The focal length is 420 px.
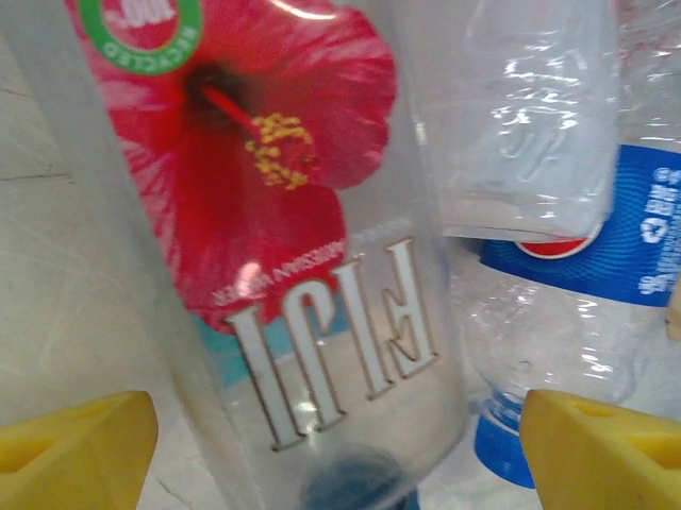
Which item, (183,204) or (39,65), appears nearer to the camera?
(183,204)

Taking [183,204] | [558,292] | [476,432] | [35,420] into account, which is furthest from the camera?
[476,432]

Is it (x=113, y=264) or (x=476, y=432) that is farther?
(x=476, y=432)

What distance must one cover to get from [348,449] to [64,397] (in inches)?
2.71

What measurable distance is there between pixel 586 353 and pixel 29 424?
136mm

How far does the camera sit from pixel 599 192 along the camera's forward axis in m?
0.089

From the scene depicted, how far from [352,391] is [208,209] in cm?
3.6

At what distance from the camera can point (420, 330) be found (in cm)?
7.3

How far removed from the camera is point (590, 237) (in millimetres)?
112

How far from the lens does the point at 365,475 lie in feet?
0.235

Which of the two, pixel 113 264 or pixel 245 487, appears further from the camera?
pixel 113 264

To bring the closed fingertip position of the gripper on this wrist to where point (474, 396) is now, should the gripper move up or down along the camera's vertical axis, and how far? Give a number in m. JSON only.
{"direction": "down", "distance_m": 0.023}

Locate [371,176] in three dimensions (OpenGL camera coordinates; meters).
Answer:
(0.006, 0.012, -0.062)

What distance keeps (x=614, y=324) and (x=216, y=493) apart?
0.401 feet

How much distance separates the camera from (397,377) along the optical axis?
71 millimetres

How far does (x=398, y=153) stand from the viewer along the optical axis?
0.064 m

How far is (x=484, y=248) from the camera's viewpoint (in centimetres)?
14.1

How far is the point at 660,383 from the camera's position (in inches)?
10.71

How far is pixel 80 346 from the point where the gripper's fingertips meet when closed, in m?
0.060

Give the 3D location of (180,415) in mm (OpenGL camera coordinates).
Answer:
(-40, -42, -109)

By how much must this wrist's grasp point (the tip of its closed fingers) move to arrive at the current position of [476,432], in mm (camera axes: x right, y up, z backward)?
(52, -30, -61)

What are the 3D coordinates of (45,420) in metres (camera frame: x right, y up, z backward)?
(-0.052, -0.030, -0.075)

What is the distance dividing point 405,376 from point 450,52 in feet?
0.216

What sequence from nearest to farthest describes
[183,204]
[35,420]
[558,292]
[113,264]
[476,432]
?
[183,204] < [35,420] < [113,264] < [558,292] < [476,432]

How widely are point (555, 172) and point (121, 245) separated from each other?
0.096m

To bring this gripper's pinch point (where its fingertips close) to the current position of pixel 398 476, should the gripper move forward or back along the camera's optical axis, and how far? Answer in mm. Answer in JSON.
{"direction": "back", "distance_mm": 17}

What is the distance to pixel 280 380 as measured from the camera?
2.41 inches
